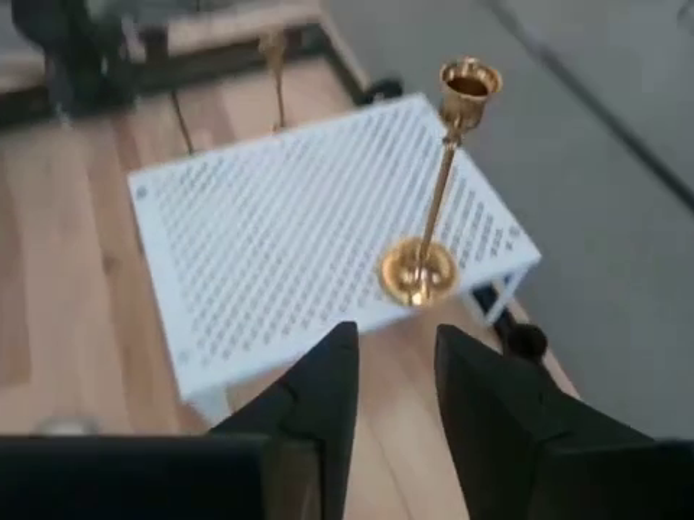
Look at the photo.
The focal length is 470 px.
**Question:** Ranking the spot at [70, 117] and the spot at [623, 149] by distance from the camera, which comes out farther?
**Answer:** The spot at [623, 149]

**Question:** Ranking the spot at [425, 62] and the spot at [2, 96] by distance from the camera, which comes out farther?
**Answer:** The spot at [425, 62]

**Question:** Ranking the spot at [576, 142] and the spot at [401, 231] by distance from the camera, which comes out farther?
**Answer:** The spot at [576, 142]

